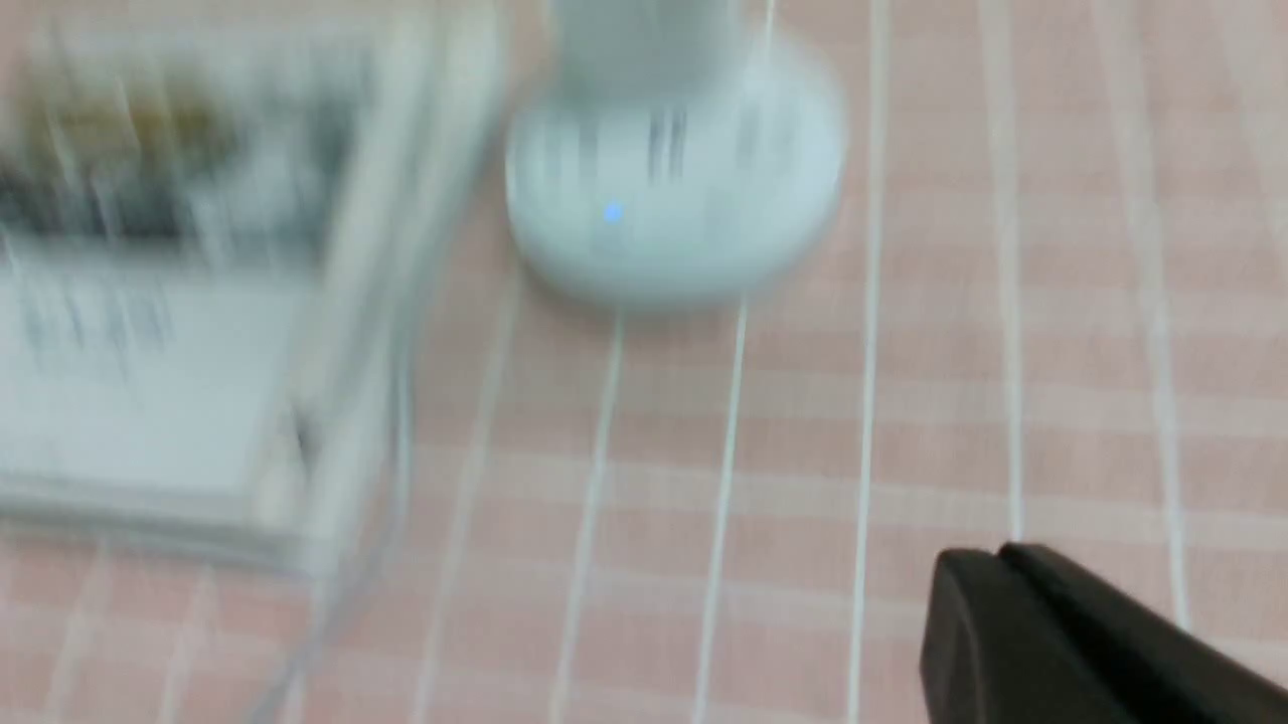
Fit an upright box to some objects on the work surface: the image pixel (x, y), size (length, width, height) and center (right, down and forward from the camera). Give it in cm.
1. white round monitor stand: [656, 200]; [12.7, 9.5, 2.8]; [1.4, -6.7, 34.9] cm

